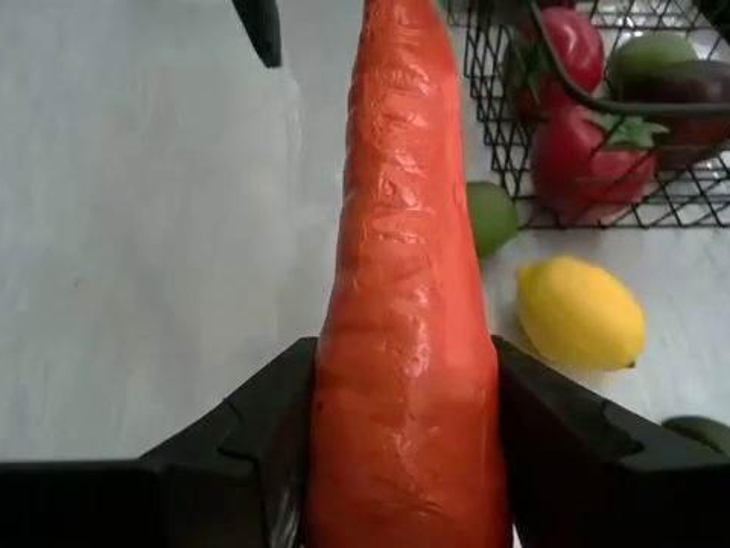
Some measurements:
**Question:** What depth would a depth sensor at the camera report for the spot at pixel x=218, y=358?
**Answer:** I'd say 26.5 cm.

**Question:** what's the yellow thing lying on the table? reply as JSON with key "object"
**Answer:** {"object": "lemon"}

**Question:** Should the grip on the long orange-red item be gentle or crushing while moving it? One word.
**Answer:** Gentle

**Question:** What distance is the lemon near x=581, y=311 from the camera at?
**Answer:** Looks like 24.6 cm.

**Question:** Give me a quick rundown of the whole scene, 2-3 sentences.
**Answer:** The black gripper is holding a glossy orange-red carrot-shaped item over a pale grey surface. A black wire basket with red and dark green produce sits at the upper right. A yellow fruit and a couple of green items lie loose on the surface outside it.

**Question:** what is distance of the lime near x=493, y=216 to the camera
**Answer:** About 28.3 cm.

